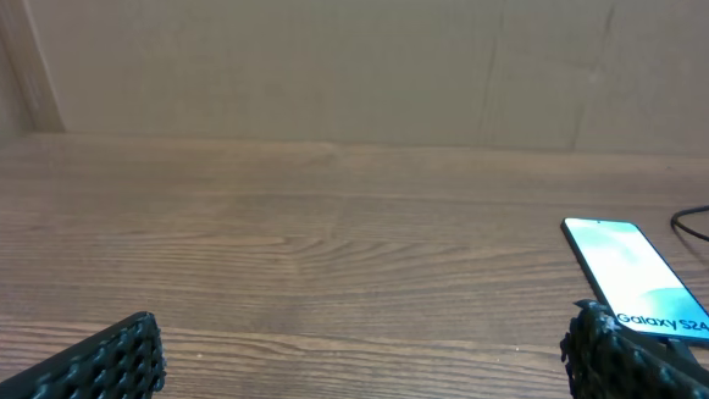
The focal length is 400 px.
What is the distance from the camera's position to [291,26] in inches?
21.37

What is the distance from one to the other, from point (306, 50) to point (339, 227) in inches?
10.96

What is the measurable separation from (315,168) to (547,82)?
1.155 feet

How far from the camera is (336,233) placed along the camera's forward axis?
0.416 meters

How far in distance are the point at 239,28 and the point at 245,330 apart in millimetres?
422

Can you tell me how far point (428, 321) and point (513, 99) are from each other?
0.395m

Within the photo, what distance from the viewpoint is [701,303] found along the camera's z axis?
0.335 metres

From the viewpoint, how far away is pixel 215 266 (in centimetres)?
37.0

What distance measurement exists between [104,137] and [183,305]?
446mm

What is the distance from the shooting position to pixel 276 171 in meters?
0.536

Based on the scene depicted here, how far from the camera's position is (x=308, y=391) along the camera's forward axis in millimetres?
264

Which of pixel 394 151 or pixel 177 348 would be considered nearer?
pixel 177 348

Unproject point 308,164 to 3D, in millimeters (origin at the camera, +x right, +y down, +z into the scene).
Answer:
(-65, -49, 555)

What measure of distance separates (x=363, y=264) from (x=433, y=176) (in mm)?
204

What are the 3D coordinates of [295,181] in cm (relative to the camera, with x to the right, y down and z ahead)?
(-7.5, -2.4, 51.2)

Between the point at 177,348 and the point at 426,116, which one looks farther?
the point at 426,116

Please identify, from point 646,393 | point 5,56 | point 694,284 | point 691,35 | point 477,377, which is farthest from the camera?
point 5,56

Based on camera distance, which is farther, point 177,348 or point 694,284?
point 694,284

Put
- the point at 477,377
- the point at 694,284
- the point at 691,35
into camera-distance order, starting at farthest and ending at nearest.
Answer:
the point at 691,35 → the point at 694,284 → the point at 477,377

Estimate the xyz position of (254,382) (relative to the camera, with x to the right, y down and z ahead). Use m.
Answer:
(-0.068, 0.124, 0.269)

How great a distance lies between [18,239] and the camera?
402 millimetres

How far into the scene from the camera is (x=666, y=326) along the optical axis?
0.304m

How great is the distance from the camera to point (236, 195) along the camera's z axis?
0.481 m
